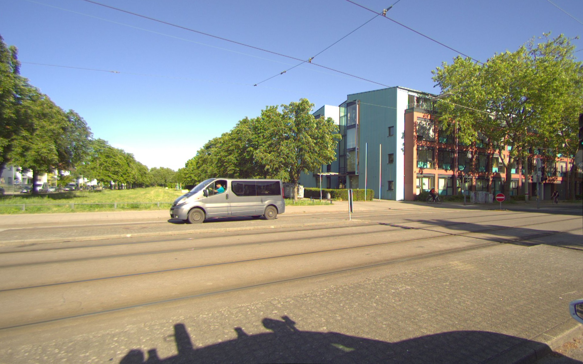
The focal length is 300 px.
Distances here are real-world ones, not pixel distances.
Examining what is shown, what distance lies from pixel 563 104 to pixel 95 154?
8604cm

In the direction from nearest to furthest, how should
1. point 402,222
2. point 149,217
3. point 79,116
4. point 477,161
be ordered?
point 402,222, point 149,217, point 79,116, point 477,161

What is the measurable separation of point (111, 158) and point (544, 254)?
266 ft

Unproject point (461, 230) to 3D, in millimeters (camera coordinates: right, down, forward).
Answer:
(5661, 1513, 10057)

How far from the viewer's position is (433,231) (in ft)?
32.2

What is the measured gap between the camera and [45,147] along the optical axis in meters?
19.7

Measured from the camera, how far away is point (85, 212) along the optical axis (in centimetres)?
1494

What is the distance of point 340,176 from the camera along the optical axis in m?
48.2

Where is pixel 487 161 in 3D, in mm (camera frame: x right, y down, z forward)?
(27272, -3037, 42109)

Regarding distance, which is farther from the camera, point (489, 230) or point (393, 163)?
point (393, 163)

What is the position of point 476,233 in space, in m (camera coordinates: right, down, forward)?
(5.83, 1.50, 9.53)

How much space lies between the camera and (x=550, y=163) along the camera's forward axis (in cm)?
5066

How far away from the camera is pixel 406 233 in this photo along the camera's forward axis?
30.2 feet

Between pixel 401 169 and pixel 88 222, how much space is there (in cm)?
3246

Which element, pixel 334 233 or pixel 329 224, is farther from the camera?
pixel 329 224

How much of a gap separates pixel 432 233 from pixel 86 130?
40.1 m

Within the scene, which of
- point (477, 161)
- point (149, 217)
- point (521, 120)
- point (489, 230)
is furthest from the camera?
point (477, 161)

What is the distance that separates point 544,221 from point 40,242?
18.0m

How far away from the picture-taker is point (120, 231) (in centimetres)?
841

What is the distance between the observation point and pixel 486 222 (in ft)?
40.8

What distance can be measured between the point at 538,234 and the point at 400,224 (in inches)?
163

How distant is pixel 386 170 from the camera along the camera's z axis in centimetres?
3701

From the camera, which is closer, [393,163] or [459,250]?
[459,250]
